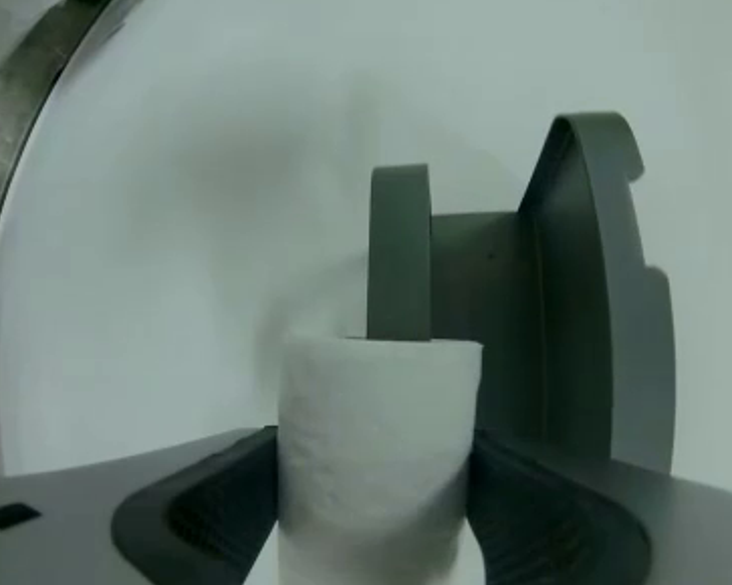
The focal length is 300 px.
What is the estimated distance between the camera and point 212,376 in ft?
0.72

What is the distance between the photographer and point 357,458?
0.244 ft

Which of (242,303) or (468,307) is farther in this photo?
(242,303)

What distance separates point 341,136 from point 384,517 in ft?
0.75

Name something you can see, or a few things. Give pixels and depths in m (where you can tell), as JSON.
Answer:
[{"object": "paper roll", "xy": [376, 438], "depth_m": 0.074}, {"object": "dark holder", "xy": [575, 305]}]

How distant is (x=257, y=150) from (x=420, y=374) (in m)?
0.23

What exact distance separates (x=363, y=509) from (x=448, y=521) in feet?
0.09

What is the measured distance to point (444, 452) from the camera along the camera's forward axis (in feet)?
0.25

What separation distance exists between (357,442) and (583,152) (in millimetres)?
101

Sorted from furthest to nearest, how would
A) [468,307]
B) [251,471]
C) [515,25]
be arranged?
[515,25]
[468,307]
[251,471]

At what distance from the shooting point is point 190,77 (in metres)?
0.26

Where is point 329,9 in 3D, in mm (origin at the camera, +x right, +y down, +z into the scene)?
(-40, -276, 231)

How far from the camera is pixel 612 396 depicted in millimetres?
59

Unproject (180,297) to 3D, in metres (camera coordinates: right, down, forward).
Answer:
(-0.155, 0.005, 0.236)

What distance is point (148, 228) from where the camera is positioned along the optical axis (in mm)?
251

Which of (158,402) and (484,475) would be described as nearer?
(484,475)

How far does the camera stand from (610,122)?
0.222ft

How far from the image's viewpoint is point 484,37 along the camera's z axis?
7.77 inches
